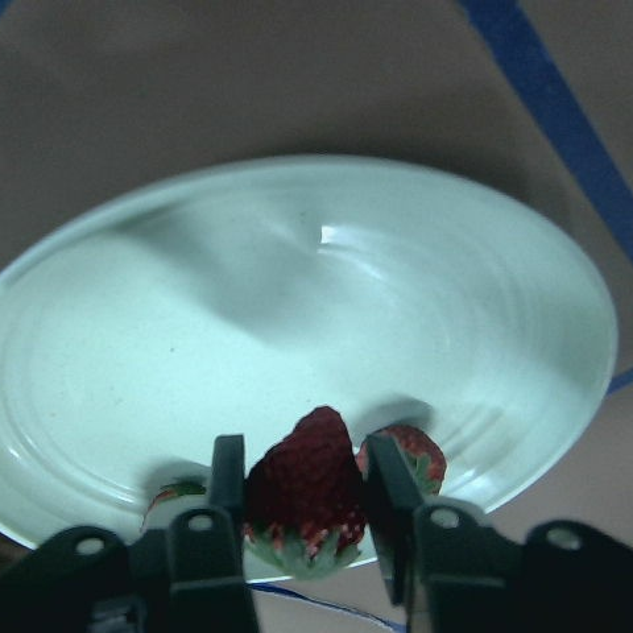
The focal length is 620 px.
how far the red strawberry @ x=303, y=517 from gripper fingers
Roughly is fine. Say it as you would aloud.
Twenty-eight millimetres
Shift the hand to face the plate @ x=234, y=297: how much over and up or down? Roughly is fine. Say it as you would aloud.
Twenty millimetres left; forty-one millimetres up
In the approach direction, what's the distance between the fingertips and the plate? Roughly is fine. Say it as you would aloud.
Fourteen millimetres
